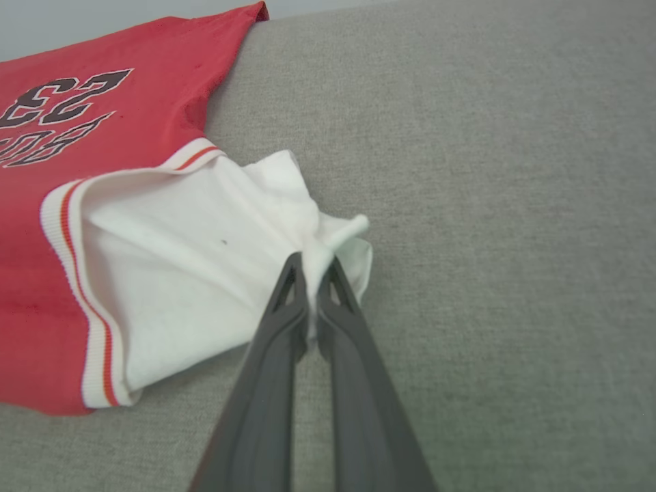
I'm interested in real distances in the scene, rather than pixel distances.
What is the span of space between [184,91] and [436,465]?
25.0 centimetres

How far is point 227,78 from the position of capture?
0.237 m

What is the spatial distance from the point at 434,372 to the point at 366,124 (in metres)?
0.135

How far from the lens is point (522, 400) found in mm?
116

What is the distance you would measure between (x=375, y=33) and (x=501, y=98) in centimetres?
11.6

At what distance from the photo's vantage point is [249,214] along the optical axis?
0.482ft

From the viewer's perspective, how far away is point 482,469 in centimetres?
10.8

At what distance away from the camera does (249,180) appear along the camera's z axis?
0.514ft

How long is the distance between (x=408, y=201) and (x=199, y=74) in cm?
18.5

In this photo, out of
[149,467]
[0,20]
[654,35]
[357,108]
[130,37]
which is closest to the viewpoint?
[149,467]

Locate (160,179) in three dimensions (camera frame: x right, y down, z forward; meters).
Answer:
(-0.082, -0.033, 0.159)

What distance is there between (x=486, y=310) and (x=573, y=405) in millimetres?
40

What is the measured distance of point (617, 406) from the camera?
0.112 meters

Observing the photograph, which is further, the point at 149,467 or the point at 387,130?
the point at 387,130

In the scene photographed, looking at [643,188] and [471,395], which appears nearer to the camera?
[471,395]

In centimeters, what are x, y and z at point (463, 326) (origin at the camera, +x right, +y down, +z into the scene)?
(5.1, 3.0, 13.0)

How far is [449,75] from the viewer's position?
21.1 cm

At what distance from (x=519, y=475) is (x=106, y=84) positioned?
1.125ft

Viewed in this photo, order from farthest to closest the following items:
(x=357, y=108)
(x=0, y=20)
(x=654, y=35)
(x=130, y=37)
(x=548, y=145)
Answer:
(x=0, y=20) > (x=130, y=37) > (x=654, y=35) > (x=357, y=108) > (x=548, y=145)

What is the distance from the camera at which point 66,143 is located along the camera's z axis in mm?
208

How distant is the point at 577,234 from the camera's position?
145 mm

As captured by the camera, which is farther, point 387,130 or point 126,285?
point 387,130

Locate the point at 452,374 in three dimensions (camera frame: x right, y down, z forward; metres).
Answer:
(0.044, 0.046, 0.122)
